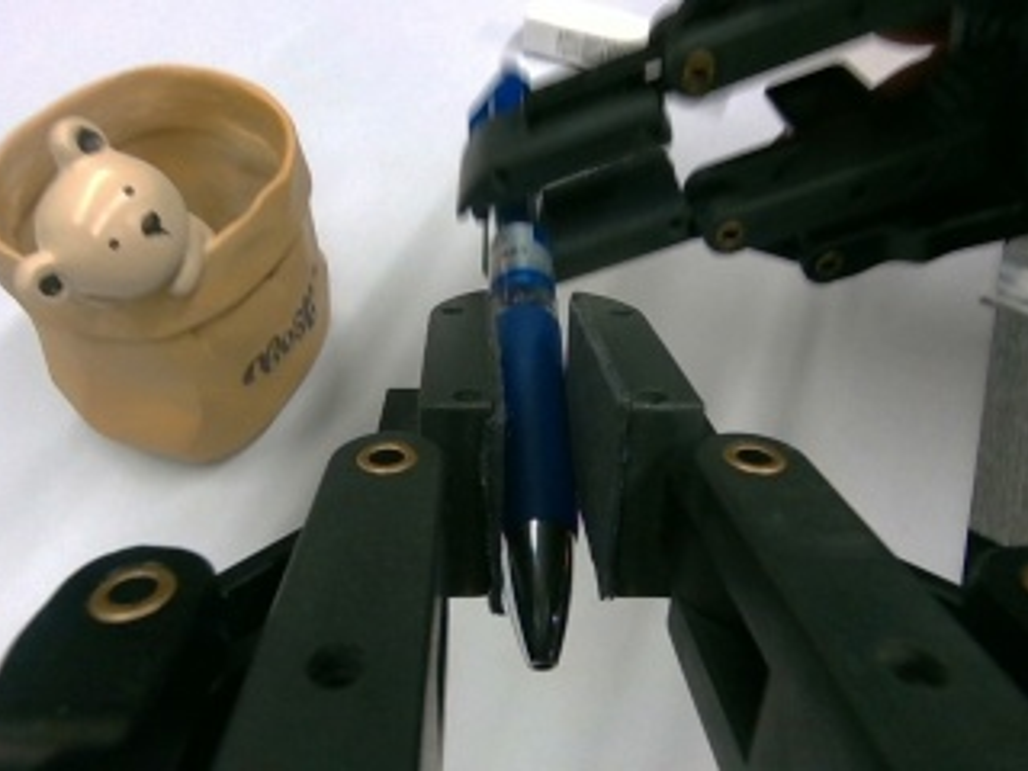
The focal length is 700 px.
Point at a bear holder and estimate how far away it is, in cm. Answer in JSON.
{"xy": [142, 203], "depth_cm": 13.0}
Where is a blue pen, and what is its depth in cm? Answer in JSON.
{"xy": [541, 502], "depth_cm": 8.5}
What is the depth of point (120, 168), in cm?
13.1
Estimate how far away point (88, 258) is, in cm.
12.8
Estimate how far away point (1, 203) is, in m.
0.163
